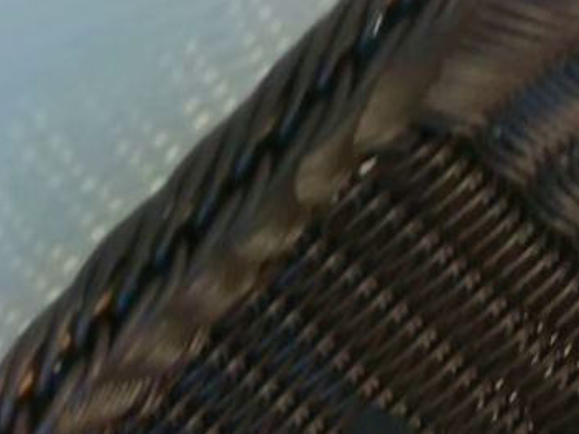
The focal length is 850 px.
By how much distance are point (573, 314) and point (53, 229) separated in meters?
0.124

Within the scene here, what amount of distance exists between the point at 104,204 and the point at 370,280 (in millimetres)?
64

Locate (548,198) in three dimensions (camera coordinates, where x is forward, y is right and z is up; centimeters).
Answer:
(20.5, 6.0, 0.5)

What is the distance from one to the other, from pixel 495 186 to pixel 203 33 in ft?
0.254

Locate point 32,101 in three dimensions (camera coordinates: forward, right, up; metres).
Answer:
(0.188, -0.058, 0.026)

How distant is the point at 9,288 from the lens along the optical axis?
188 mm

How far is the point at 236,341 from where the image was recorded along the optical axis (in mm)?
193

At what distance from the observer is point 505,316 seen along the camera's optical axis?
20.7 centimetres

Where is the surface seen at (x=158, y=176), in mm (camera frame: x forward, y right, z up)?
(194, -30, 9)

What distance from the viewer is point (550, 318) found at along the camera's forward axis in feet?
0.687

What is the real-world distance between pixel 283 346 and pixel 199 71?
6.6 cm

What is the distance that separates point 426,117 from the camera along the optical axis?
7.78 inches

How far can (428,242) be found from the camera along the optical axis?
20.2 centimetres

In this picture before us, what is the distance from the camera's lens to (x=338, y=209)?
19.7 centimetres

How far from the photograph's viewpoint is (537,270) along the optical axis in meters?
0.208

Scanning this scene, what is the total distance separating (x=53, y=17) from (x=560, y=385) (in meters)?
0.147

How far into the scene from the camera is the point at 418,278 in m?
0.202
